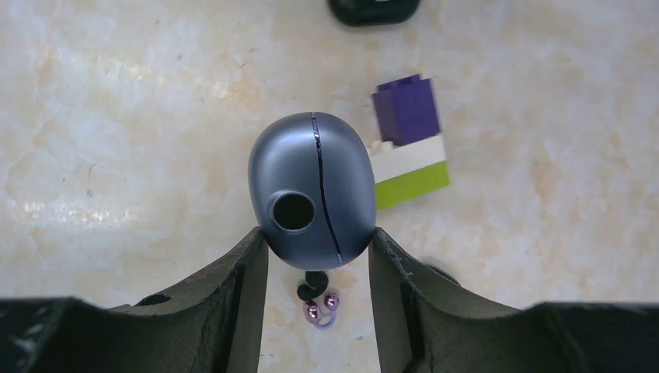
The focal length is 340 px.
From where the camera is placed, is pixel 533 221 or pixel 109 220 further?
pixel 533 221

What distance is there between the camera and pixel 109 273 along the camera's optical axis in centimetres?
22.3

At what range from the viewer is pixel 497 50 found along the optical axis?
0.271 meters

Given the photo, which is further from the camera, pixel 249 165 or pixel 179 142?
pixel 179 142

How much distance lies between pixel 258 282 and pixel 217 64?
0.161 metres

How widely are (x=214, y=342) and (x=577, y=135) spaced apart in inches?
14.23

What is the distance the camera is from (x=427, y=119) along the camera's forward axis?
0.755 feet

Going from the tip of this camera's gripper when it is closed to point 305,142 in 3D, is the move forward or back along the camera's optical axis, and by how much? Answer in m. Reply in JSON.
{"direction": "back", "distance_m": 0.031}

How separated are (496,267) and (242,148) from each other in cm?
25.3

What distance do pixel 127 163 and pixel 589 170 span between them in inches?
15.68

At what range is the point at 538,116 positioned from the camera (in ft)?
0.967

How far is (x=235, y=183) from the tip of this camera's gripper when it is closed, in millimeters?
108

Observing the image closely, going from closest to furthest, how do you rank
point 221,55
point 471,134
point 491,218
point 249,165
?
point 249,165 < point 221,55 < point 471,134 < point 491,218

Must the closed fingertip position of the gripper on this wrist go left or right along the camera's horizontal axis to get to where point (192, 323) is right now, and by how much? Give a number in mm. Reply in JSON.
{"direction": "left", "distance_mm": 20}

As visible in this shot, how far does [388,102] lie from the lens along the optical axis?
0.743 feet

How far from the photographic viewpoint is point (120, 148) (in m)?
0.211

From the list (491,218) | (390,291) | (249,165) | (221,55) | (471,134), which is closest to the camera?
(390,291)

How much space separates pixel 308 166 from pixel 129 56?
16.0cm

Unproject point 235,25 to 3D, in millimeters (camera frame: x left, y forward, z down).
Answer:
(61, 216, -106)

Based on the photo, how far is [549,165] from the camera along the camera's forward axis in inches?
12.13

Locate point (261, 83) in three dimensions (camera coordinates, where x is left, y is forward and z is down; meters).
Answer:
(0.046, 0.227, -0.071)

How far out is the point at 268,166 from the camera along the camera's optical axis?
12.0 cm

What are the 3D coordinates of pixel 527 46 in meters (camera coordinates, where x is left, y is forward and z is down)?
(-0.165, 0.278, -0.119)

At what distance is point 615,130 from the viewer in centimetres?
32.3

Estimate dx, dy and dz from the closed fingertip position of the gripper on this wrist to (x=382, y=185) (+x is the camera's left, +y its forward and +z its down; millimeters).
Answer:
(-40, 81, -23)

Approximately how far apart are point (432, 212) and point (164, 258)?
20.9 centimetres

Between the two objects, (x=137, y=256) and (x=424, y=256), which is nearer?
(x=137, y=256)
